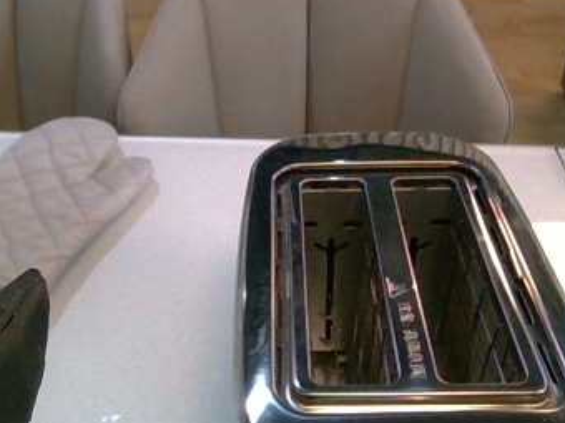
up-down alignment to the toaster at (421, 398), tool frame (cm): down by 14.6
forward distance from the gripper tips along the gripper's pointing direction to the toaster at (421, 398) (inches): 4.0
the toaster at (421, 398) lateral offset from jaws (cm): right by 5.4
